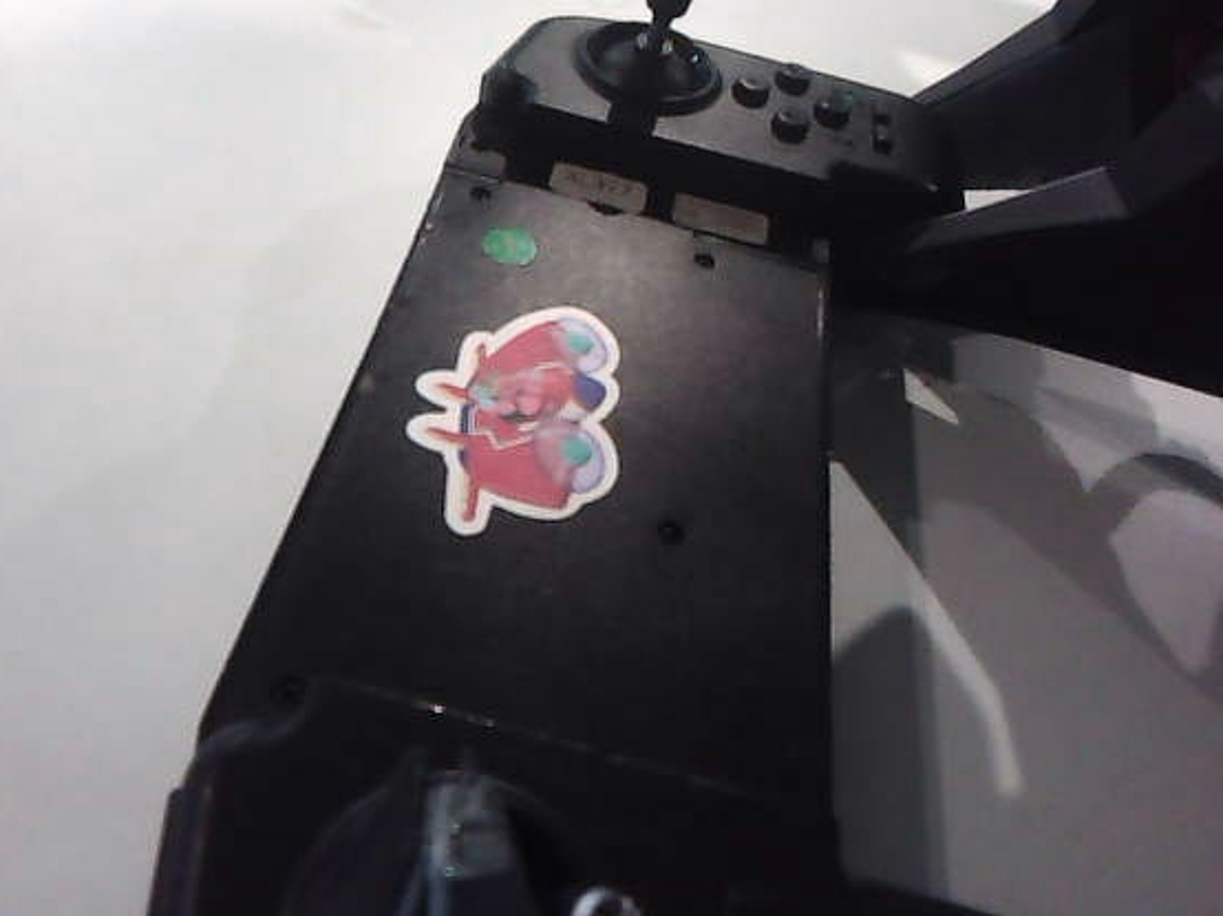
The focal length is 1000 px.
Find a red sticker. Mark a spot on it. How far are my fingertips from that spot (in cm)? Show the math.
Where the fingertips would meet: pixel (437, 790), depth ≈ 9.5 cm
Red sticker: pixel (522, 416), depth ≈ 16.0 cm
Ahead = object depth − fingertip depth = 16.0 − 9.5 = 6.5 cm
Right of the fingertips ≈ 0.7 cm
Down from the fingertips ≈ -3.4 cm
Distance = √(ahead² + right² + down²) = √(6.5² + 0.7² + (-3.4)²) = 7.4 cm
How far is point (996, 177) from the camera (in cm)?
24.1
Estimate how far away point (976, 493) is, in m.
0.209
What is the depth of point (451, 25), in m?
0.283
